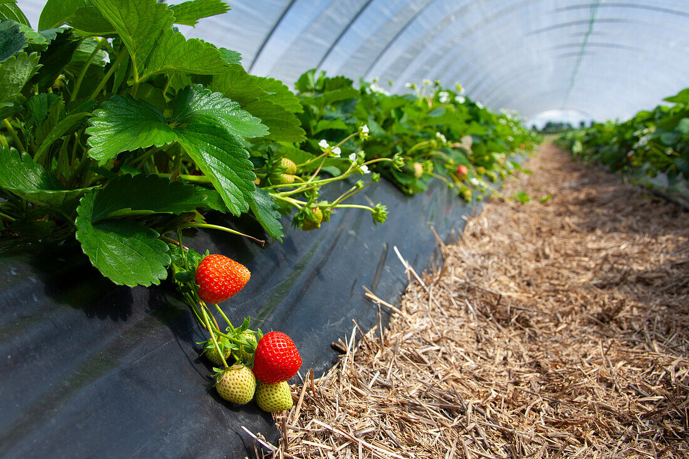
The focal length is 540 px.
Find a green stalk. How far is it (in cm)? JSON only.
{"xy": [220, 228], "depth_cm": 42.3}
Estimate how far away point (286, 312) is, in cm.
44.3
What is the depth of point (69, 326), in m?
0.318
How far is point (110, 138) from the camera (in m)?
0.315
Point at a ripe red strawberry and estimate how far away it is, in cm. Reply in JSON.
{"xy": [220, 278], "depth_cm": 35.6}
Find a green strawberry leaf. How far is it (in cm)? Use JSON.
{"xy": [191, 131], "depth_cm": 33.9}
